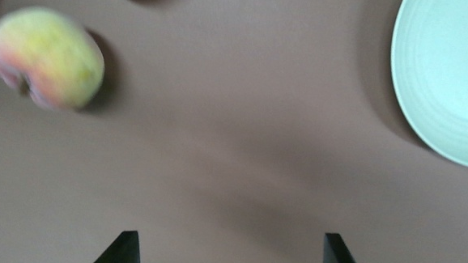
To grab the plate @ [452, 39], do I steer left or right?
I'd say right.
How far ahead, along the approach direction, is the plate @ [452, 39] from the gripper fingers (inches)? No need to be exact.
5 in or so.
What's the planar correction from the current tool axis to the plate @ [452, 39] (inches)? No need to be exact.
The gripper should go 8 in to the right and 5 in up.
